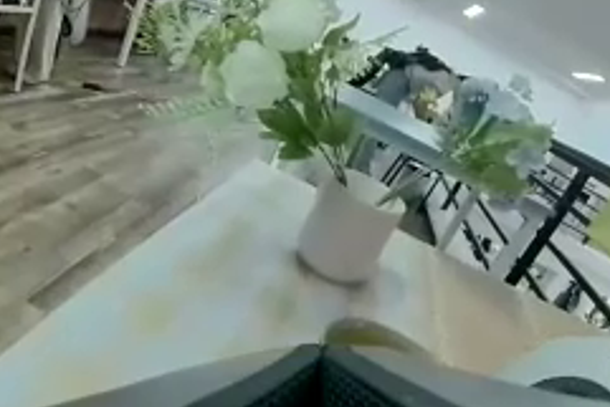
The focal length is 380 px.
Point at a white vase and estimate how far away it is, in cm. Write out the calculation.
Position in the image: (345, 233)
Endpoints: (312, 211), (383, 244)
Apparent size = √((383 − 312)² + (244 − 211)²) = 78 px
Real size ≈ 7.5 cm
Depth = focal length × real size / apparent size = 380 × 7.5 / 78 = 36.5 cm
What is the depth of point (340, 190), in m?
0.345
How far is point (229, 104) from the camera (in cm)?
22.8
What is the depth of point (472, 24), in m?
3.976
